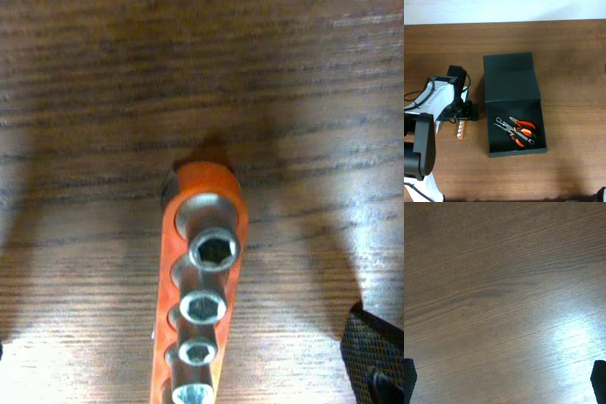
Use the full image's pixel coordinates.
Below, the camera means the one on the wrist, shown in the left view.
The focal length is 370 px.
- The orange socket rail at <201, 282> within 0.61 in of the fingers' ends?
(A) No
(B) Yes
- A
